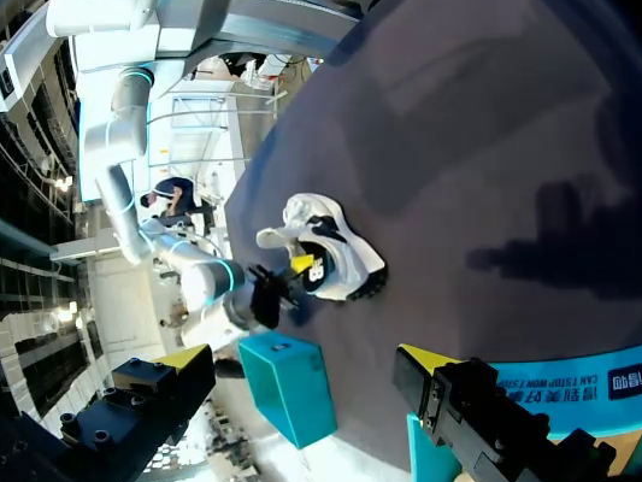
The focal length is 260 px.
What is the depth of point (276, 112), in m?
2.117
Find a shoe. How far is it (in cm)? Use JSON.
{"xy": [325, 253], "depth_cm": 44.0}
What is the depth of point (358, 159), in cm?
44.2
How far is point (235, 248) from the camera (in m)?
1.195
